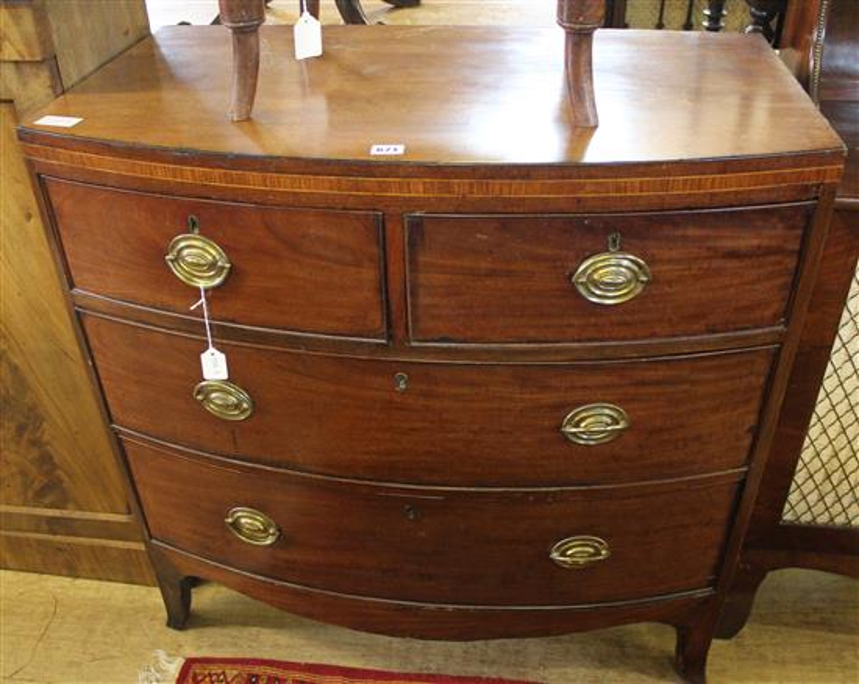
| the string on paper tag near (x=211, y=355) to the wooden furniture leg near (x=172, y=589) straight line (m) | 0.5 |
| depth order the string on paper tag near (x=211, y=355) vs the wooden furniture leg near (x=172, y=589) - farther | wooden furniture leg |
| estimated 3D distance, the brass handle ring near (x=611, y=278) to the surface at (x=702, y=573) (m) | 0.5 |
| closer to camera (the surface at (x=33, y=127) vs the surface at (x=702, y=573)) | surface at (x=33, y=127) |
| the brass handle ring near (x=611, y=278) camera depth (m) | 1.6 |
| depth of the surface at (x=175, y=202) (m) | 1.6 |
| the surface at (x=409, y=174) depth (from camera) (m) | 1.5 |
